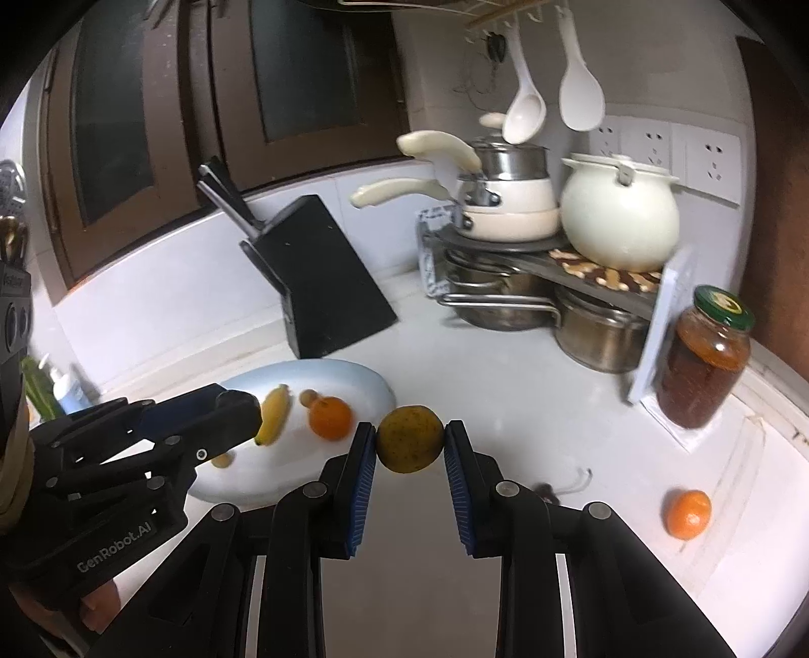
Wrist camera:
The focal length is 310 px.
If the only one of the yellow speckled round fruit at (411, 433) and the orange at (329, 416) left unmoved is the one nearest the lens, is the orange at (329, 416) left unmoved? no
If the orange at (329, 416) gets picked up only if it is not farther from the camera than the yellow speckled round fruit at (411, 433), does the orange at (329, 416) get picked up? no
